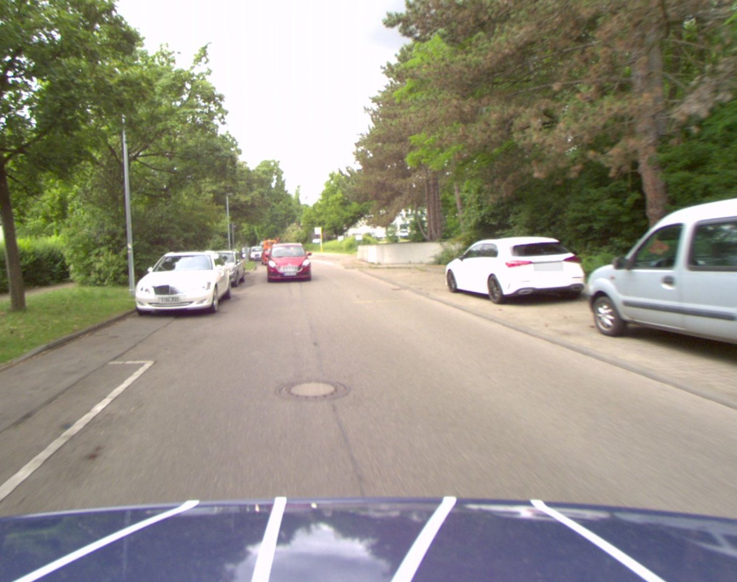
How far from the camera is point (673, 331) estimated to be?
21.8 feet

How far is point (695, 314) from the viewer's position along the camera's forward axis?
6232 mm

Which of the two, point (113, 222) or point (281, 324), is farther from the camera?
point (113, 222)

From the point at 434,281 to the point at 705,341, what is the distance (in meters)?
13.3

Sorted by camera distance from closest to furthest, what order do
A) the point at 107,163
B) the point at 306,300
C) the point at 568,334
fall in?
the point at 568,334 < the point at 306,300 < the point at 107,163

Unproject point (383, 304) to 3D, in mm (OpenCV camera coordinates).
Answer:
(266, 329, 13927)

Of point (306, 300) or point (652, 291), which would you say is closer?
point (652, 291)

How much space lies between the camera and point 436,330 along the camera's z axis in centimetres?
985

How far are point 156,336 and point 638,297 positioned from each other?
25.2ft

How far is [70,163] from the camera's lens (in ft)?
36.0

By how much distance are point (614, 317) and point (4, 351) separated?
9.14 meters

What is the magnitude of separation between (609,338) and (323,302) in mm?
8107

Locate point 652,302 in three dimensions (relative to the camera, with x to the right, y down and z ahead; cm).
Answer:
(336, 11, 687)

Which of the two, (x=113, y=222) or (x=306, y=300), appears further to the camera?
(x=113, y=222)

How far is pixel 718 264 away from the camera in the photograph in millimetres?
6283

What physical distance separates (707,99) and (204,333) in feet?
32.7

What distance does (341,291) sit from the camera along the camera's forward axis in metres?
17.5

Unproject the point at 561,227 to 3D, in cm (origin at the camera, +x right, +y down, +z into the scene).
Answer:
(598, -213, 1732)

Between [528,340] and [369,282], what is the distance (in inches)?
498

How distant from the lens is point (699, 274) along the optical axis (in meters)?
6.21

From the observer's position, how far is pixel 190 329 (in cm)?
988

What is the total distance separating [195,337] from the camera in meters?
9.01

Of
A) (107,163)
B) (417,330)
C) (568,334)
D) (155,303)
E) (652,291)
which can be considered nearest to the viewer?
(652,291)
